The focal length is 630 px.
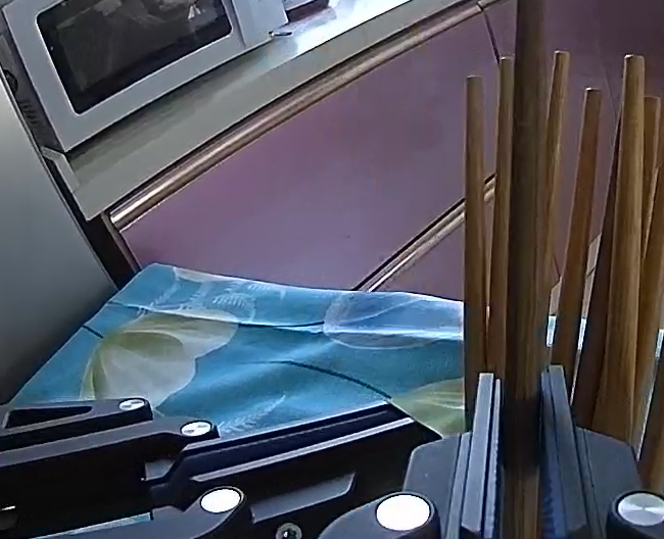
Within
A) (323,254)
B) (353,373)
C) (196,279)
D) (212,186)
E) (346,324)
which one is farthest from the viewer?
(323,254)

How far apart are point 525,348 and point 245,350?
36.1cm

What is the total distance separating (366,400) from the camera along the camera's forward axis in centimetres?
36.1

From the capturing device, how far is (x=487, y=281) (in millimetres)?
156

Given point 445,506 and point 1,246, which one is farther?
point 1,246

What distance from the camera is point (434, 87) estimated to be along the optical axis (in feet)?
3.284

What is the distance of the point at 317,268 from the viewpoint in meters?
0.941

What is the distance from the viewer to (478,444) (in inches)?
3.74

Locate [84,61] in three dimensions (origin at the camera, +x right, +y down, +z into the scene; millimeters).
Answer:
(-390, -295, 861)

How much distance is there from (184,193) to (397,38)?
41.9 centimetres

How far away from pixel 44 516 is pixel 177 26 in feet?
2.948

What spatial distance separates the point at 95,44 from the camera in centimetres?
85.6

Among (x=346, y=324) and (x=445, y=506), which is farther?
(x=346, y=324)

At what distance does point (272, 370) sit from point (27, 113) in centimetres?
68.3

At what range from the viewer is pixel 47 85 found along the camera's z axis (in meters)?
0.839

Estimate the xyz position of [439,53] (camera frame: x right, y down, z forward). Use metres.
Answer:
(0.168, -0.358, 0.988)

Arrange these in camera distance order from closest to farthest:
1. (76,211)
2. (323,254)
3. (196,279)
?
(196,279), (76,211), (323,254)

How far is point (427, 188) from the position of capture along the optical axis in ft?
3.407

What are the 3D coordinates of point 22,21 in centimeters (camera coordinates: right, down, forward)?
(-47.3, -33.5, 78.4)

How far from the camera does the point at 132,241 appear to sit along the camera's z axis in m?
0.765

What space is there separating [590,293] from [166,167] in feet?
2.342

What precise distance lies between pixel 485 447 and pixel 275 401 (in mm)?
311

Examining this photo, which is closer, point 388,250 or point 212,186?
point 212,186
